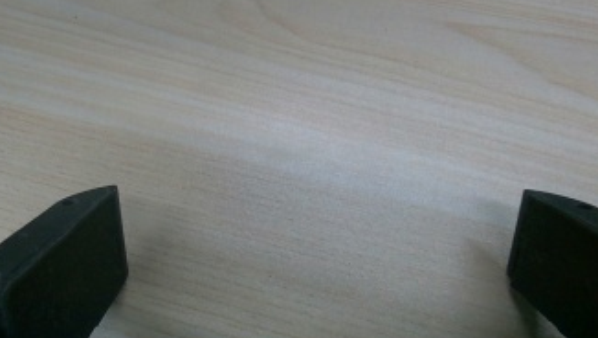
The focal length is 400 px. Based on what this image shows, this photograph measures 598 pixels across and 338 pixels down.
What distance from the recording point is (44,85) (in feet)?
0.466

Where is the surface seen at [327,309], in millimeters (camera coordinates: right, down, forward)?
(8, 39, 110)

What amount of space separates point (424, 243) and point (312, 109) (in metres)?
0.059

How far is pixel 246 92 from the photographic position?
14.6 cm

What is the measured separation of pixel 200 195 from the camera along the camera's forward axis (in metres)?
0.124

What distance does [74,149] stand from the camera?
129mm

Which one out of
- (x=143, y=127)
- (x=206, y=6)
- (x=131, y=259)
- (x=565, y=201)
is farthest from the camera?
(x=206, y=6)

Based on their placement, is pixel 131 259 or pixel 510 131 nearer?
pixel 131 259

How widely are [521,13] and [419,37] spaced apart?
0.161ft

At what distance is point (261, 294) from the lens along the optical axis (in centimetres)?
11.0

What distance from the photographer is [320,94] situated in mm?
147

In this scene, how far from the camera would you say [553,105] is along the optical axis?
15.1 cm

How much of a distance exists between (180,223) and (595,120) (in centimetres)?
14.9

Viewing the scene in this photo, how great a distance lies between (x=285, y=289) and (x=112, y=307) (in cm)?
4.8

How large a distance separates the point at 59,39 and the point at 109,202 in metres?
0.110

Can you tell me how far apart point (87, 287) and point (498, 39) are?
0.171 meters

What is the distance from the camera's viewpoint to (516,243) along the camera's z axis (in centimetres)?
9.5

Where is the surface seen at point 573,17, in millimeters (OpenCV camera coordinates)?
(116, -64, 176)

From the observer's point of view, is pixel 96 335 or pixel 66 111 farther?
pixel 66 111

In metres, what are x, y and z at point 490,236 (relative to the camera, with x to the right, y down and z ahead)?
(0.058, 0.020, 0.124)

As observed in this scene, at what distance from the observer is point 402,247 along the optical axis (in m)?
0.120

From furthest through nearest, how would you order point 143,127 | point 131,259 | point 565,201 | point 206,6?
point 206,6 > point 143,127 > point 131,259 > point 565,201

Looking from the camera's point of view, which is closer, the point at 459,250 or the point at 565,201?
the point at 565,201
